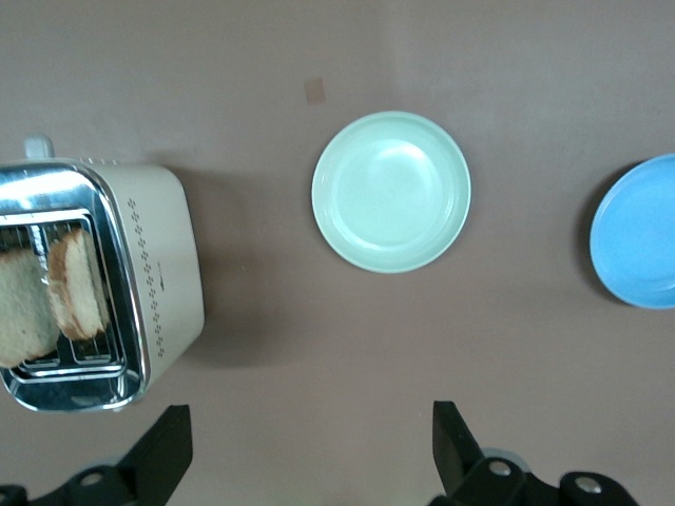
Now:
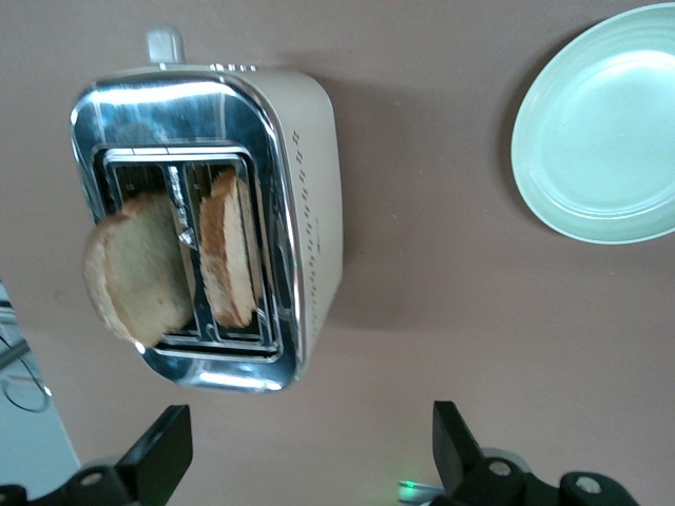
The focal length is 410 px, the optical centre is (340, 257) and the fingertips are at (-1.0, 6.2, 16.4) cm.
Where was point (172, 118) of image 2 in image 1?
[34, 192]
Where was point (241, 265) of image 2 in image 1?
[86, 293]
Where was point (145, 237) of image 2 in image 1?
[11, 280]
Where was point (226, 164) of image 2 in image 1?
[75, 222]
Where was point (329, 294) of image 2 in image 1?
[187, 332]
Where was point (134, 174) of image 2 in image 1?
[9, 237]
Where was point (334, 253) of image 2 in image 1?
[190, 297]
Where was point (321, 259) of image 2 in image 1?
[166, 296]
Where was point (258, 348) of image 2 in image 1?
[109, 366]
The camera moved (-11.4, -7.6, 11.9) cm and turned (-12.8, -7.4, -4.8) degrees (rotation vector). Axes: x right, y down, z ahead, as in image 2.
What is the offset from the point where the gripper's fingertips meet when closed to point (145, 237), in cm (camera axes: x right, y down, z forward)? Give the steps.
Match in image 1: (11, 280)
Lens distortion: small
With the camera's turn undone = (11, 280) rotated by (12.8, 7.4, 4.8) degrees = (88, 166)
Disparity in y = 166 - 237 = -71 px
Pixels from centre = 166 - 257 = -91 px
Depth = (focal length * move down - pixels from centre * move ahead) / disparity = (410 * (-7.6) - (-91) * 11.9) / (-71) = (-3116 - (-1082.9)) / (-71) = -2033.1 / (-71) = 28.6 cm
Right of the camera = (x - centre x) * depth / focal length = (145 - 340) * 28.6 / 410 = -13.6 cm
Down from the camera = (y - centre y) * depth / focal length = (237 - 257) * 28.6 / 410 = -1.4 cm
Offset = (right, down, depth) - fingertips = (-13.6, -1.4, 28.6) - (-1.0, 6.2, 16.4) = (-12.6, -7.6, 12.2) cm
Would the fingertips close on that exact spot? no
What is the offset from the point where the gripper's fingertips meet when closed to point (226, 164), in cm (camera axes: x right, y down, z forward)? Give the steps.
Match in image 1: (75, 222)
Lens distortion: small
With the camera's turn undone = (75, 222) rotated by (12.8, 7.4, 4.8) degrees = (141, 112)
Disparity in x = 141 - 226 = -85 px
Pixels from centre = 141 - 340 = -199 px
Depth = (focal length * move right - pixels from centre * move ahead) / disparity = (410 * (-11.4) - (-199) * 11.9) / (-85) = (-4674 - (-2368.1)) / (-85) = -2305.9 / (-85) = 27.1 cm
Right of the camera = (x - centre x) * depth / focal length = (226 - 340) * 27.1 / 410 = -7.5 cm
Down from the camera = (y - centre y) * depth / focal length = (164 - 257) * 27.1 / 410 = -6.1 cm
Offset = (right, down, depth) - fingertips = (-7.5, -6.1, 27.1) - (-1.0, 6.2, 16.4) = (-6.5, -12.3, 10.7) cm
Would the fingertips close on that exact spot? no
